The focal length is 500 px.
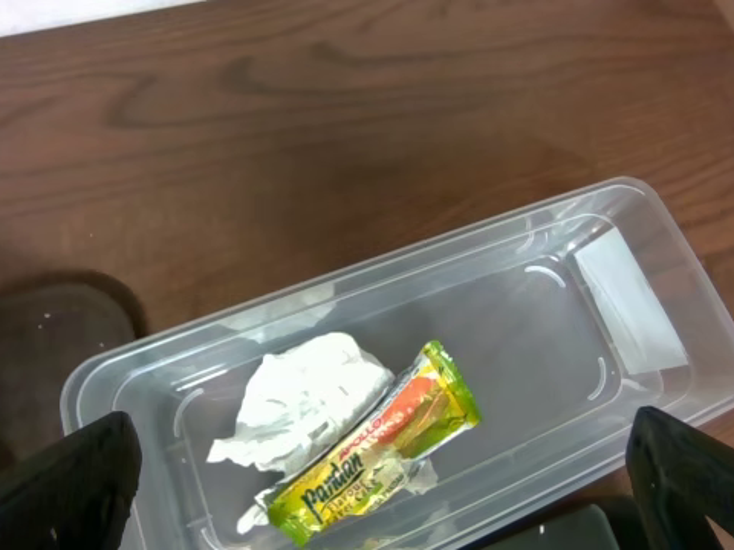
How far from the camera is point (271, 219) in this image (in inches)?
14.09

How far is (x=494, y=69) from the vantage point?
16.48 inches

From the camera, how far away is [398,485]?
0.28 metres

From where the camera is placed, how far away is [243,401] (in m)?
0.30

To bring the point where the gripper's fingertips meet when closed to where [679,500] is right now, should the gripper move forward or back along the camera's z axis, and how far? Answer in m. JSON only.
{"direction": "back", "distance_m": 0.020}

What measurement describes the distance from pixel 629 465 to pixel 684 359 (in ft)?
0.78

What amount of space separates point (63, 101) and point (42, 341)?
181mm

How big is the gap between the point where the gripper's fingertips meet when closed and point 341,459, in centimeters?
19.4

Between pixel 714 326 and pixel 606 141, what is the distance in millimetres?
200

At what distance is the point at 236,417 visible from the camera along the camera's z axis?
1.011 feet

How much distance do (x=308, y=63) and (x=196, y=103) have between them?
0.310ft

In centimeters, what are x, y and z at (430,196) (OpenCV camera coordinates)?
(4.8, -6.0, 37.6)

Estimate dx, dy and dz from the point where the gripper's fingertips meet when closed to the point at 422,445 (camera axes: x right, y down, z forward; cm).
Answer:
(3.1, 6.3, 18.9)

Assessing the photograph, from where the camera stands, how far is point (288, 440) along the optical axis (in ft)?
0.94

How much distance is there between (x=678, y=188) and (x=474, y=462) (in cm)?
28.0

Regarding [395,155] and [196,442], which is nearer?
[196,442]

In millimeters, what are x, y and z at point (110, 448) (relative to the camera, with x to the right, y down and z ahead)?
(-46, 31, 90)

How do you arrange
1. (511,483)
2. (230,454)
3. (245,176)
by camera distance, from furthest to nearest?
1. (245,176)
2. (511,483)
3. (230,454)

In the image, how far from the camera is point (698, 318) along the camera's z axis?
0.27 m

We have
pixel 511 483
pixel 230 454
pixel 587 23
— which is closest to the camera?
pixel 230 454

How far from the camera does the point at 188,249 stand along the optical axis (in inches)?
13.60

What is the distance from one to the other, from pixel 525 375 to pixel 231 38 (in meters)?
0.35

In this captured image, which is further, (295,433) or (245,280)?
(245,280)

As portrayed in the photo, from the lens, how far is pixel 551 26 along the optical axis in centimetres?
43.9

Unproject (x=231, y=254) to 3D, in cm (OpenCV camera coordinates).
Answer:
(-9.4, -1.4, 34.7)

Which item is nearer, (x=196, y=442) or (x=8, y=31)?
(x=196, y=442)

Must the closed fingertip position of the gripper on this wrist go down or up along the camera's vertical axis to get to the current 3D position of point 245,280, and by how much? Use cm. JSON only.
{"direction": "up", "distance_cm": 3.1}
